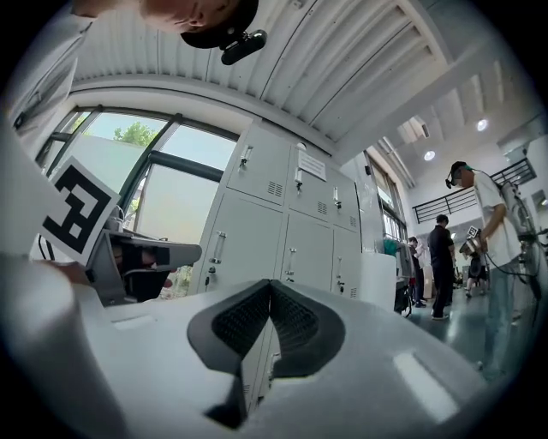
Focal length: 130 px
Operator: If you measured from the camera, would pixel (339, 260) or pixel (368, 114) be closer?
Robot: pixel (339, 260)
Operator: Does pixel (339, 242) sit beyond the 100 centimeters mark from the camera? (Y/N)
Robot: N
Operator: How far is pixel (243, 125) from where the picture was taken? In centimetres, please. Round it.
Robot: 136 centimeters
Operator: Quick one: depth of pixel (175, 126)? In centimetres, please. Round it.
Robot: 120 centimeters
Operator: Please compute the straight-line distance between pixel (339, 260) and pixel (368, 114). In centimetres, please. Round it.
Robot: 177 centimeters
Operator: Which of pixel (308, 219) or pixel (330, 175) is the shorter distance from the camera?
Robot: pixel (308, 219)
